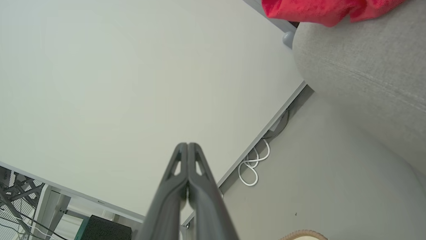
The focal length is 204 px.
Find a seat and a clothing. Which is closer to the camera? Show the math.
Seat: at (385, 73), depth ≈ 20.1 cm
Clothing: at (323, 5), depth ≈ 22.9 cm
Comparison: 20.1 < 22.9
Closer: seat
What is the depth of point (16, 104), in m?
0.70
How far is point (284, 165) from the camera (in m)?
0.73
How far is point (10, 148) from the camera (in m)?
0.79
